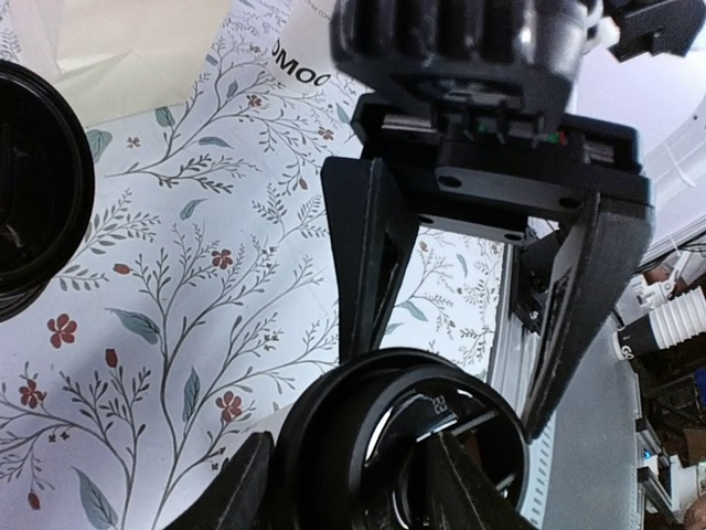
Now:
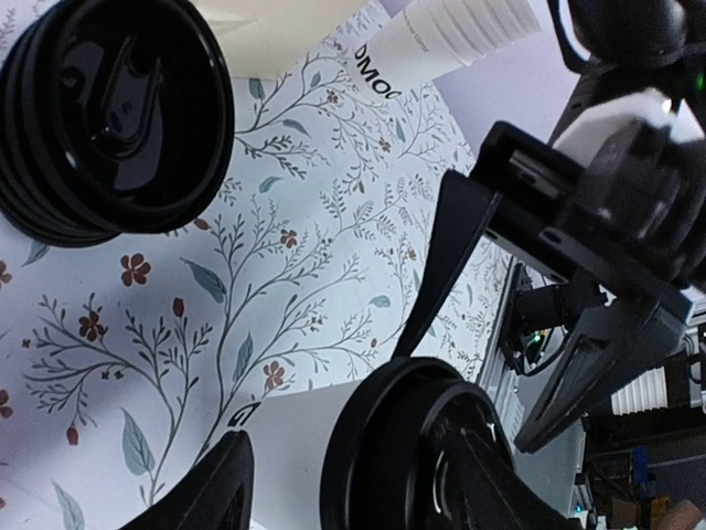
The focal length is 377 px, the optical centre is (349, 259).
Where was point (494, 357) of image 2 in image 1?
[509, 324]
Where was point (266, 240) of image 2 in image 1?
[196, 267]
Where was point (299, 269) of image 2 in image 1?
[240, 288]
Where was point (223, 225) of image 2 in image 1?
[145, 264]
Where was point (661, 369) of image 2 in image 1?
[695, 288]
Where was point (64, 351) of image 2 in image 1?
[11, 422]
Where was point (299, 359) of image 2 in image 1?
[257, 383]
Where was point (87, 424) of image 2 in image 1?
[45, 488]
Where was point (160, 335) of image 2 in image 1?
[97, 389]
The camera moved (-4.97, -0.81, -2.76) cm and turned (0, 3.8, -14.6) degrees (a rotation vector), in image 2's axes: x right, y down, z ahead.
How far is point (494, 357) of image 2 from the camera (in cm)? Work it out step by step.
Match in image 1: (509, 324)
Lens distortion: too large to triangulate
Estimated depth: about 42.6 cm
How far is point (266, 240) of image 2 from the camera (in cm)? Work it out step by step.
Match in image 1: (196, 267)
Lens distortion: too large to triangulate
Estimated depth: about 22.9 cm
